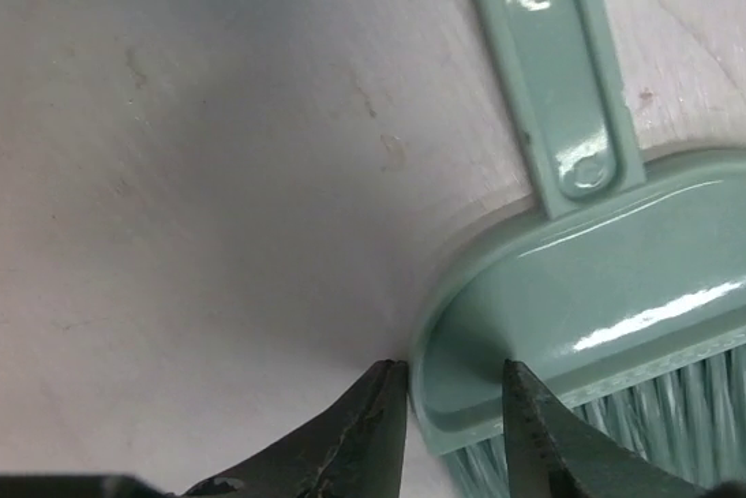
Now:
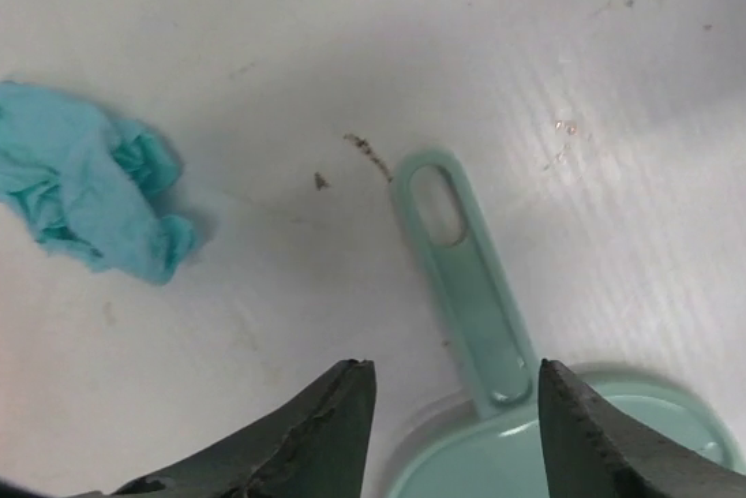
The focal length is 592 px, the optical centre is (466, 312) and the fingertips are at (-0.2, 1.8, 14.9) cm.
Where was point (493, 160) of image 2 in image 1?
out of view
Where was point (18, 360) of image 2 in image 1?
[2, 156]
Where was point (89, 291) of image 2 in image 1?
[97, 24]
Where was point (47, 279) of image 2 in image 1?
[22, 5]
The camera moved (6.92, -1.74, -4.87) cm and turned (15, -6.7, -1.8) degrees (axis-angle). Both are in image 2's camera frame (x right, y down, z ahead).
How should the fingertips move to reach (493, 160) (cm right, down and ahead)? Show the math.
Same point in image 1: out of view, so can't triangulate
Depth by eye ~ 16.6 cm
Right of the camera = (x - centre x) * depth / focal length = (493 - 466) * 16.6 / 592 = 0.8 cm
Down from the camera = (y - centre y) * depth / focal length = (160 - 312) * 16.6 / 592 = -4.3 cm
From the fingertips = (right, down, depth) - fingertips = (0.8, -4.3, 16.6) - (-0.2, 1.8, 14.9) = (1.0, -6.1, 1.7) cm
Would the fingertips close on that exact spot? no
